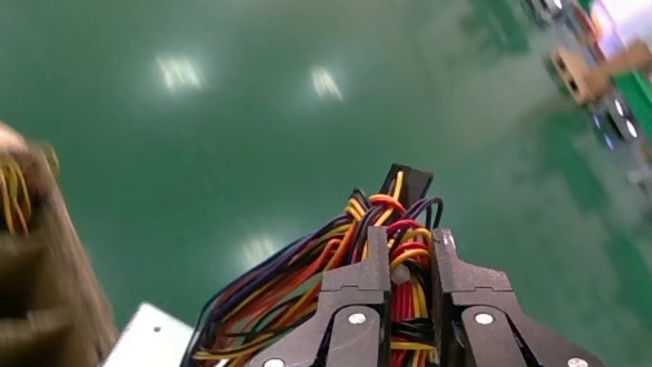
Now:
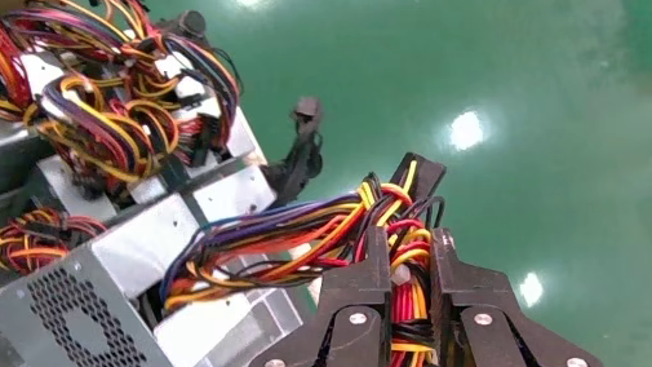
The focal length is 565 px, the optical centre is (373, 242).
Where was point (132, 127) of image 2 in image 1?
out of view
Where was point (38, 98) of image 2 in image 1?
out of view
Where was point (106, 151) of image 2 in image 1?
out of view
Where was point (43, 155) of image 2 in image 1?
out of view
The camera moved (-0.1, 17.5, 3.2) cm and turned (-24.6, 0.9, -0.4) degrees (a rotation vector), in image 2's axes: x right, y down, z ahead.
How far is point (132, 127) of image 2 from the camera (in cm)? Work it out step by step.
In image 1: out of view, so can't triangulate
Depth ≈ 42.4 cm
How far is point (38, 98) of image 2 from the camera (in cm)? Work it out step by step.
In image 1: out of view, so can't triangulate
Depth ≈ 41.5 cm
